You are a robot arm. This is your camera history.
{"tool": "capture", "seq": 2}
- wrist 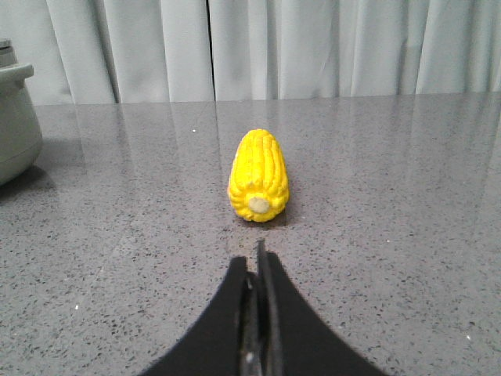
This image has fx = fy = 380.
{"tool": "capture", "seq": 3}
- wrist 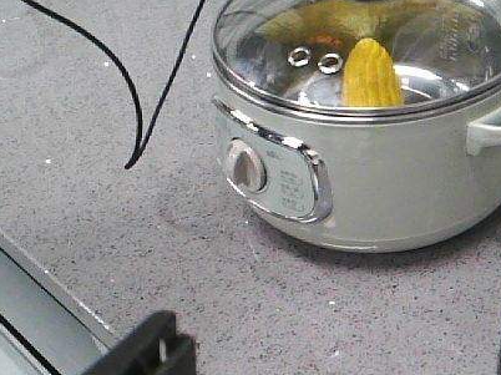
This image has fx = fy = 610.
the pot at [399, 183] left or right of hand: Right
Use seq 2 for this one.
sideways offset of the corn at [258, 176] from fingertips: 0.4 cm right
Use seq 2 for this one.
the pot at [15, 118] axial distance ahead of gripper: 28.7 cm
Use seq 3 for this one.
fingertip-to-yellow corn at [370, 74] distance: 39.3 cm
